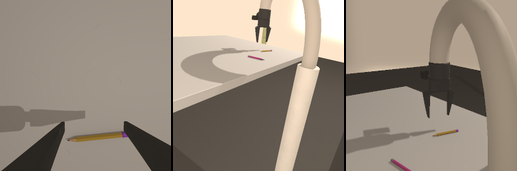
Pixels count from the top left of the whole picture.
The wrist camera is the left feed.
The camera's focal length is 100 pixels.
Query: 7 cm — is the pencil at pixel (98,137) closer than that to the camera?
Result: no
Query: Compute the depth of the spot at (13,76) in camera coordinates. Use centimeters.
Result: 15.2 cm
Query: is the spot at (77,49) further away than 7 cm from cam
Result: yes
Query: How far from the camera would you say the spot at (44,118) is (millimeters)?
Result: 157 mm
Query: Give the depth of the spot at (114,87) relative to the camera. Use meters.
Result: 0.159 m
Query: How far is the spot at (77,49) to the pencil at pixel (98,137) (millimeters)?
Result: 134 mm
